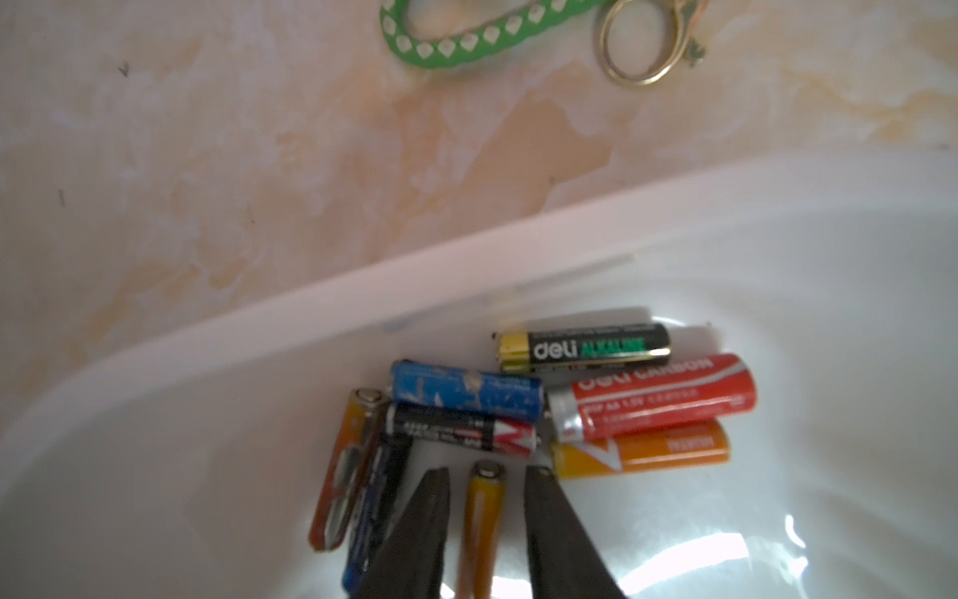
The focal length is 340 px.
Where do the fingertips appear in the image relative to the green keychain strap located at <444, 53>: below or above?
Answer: below
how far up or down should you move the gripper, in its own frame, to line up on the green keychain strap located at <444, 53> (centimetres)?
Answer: up: 10.3 centimetres
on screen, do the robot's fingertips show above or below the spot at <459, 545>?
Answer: above
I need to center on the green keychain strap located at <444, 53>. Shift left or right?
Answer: left
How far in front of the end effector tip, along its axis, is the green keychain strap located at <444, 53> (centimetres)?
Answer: approximately 5.4 centimetres
